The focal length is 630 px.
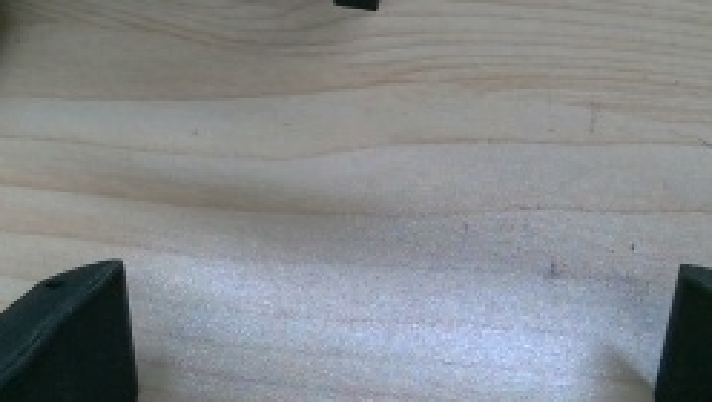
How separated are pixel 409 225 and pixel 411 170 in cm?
1.5

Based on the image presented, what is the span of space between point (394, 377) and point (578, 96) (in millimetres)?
89

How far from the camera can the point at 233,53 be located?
172 mm

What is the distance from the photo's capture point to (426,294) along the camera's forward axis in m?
0.135

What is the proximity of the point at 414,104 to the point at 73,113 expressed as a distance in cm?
8.7

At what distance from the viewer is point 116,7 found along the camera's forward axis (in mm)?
180

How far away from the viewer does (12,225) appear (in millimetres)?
141

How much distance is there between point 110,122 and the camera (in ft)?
0.518

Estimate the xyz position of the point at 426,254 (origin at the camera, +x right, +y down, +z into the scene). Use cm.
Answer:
(1.6, 1.2, 14.0)

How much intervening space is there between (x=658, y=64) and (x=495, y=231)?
0.230ft

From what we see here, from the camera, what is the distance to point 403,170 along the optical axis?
0.498 feet

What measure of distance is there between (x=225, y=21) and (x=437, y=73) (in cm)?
6.1

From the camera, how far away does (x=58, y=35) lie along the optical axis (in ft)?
0.571

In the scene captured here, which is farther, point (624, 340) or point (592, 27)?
point (592, 27)

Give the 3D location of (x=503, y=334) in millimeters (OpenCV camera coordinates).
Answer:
(31, 28, 130)

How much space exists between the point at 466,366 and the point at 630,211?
0.182 ft

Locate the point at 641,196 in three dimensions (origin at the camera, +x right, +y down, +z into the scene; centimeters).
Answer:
(6.7, -0.1, 14.9)

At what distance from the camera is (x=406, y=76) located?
0.551 feet

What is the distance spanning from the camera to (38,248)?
0.458 feet
